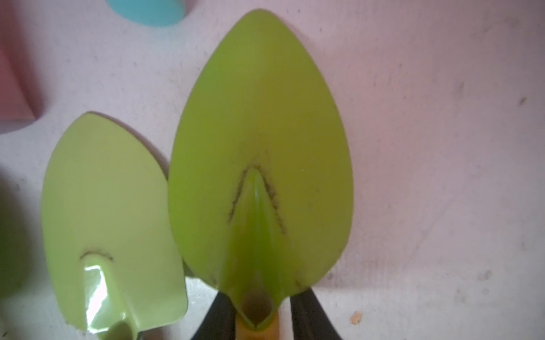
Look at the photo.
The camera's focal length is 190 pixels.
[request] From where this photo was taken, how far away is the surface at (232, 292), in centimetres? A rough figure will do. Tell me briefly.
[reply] The camera sees the surface at (232, 292) at a depth of 7 centimetres.
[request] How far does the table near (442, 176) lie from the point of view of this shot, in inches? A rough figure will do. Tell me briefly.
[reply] The range from the camera to the table near (442, 176) is 3 inches.
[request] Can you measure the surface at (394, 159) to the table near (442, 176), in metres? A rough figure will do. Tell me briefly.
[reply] Going straight from the surface at (394, 159) to the table near (442, 176) covers 0.02 metres.
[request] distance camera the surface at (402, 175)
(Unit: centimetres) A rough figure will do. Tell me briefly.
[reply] Measured from the camera, the surface at (402, 175) is 9 centimetres away.
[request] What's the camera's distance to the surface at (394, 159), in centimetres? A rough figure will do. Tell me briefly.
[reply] The surface at (394, 159) has a depth from the camera of 9 centimetres.
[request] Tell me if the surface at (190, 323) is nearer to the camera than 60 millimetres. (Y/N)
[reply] N.
